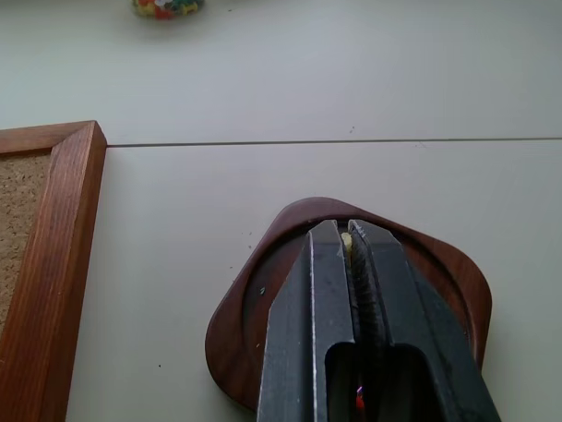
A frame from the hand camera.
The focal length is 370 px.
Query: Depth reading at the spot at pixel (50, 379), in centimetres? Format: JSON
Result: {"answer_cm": 12.0}
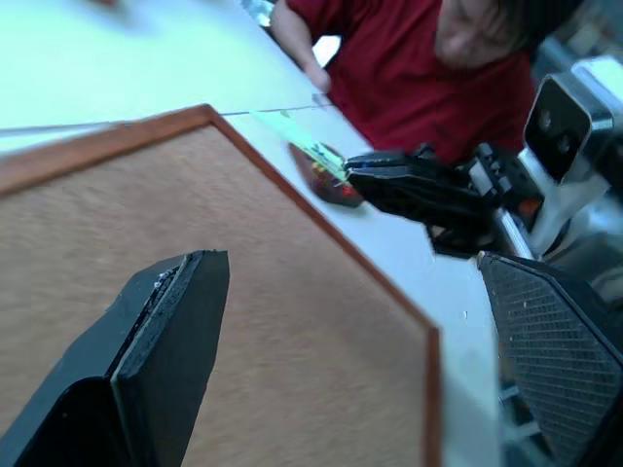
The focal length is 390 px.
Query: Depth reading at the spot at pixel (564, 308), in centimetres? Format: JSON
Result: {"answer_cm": 7.2}
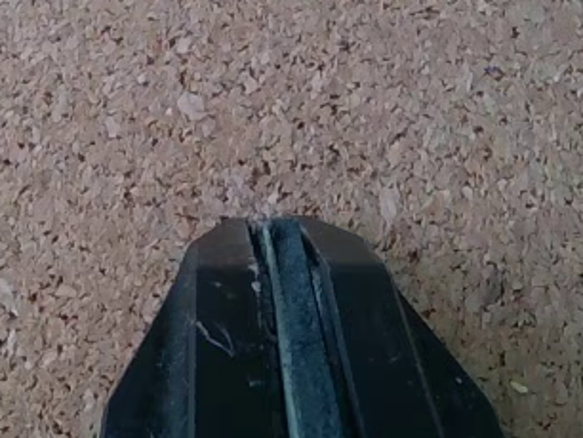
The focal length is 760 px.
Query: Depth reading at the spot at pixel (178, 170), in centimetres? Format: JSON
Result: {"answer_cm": 11.1}
